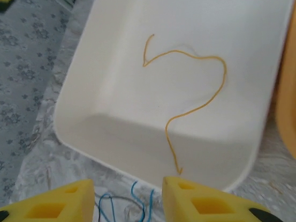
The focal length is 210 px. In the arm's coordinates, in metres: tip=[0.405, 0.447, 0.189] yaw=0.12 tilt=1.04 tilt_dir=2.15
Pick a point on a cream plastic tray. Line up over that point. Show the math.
Cream plastic tray: pixel (114, 87)
Where the gripper would land: (224, 195)
Offset right in the image ≈ -0.139 m
Offset up in the image ≈ 0.175 m
Image right, in the arm's axes = (cos(yaw), sin(yaw)) = (cos(0.12), sin(0.12)) = (0.993, 0.120)
Image up, in the arm's axes = (-sin(yaw), cos(yaw)) = (-0.120, 0.993)
Move = offset right * image right + offset up * image up = -0.139 * (0.993, 0.120) + 0.175 * (-0.120, 0.993) = (-0.159, 0.157) m
Goal = tip + move = (0.405, 0.447) + (-0.159, 0.157) = (0.246, 0.604) m
Distance to move = sqrt((-0.159)^2 + 0.157^2) = 0.223 m
Lined up before moving (within 0.02 m)? 0.223 >= 0.02, so no
